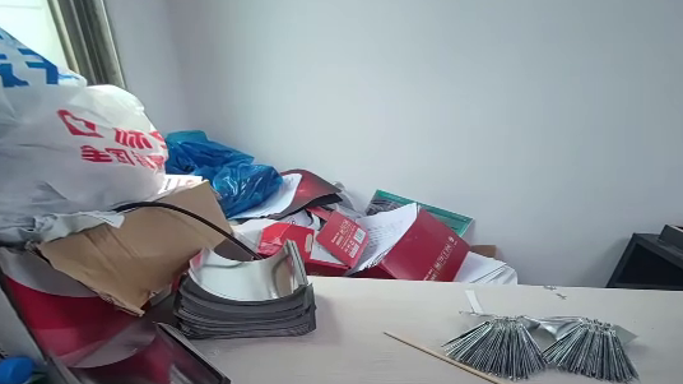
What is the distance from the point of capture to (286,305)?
1.432 ft

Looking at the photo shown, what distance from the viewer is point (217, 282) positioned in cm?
43.0

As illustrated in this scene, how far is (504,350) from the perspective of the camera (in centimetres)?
39.3

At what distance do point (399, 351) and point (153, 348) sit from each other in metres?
0.258

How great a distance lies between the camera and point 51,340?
0.371 meters

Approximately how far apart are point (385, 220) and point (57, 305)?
86.3 centimetres

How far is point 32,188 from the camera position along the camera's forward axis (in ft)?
1.224

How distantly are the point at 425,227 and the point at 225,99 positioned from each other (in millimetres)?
687

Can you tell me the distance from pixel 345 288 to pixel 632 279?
1153 mm

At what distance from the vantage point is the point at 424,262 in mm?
985

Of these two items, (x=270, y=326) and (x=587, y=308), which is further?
(x=587, y=308)

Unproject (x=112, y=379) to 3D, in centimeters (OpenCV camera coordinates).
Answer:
(-21.3, 23.1, 35.8)

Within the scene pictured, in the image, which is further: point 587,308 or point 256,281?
point 587,308

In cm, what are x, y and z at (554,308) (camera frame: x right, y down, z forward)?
(30.8, 22.0, 52.6)

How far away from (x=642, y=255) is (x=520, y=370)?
107.5 cm

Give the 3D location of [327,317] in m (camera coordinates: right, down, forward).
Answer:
(-0.019, 0.219, 0.506)

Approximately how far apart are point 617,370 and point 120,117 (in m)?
0.674

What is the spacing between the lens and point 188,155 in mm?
1006

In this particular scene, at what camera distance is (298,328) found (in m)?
0.454

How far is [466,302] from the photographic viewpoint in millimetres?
537
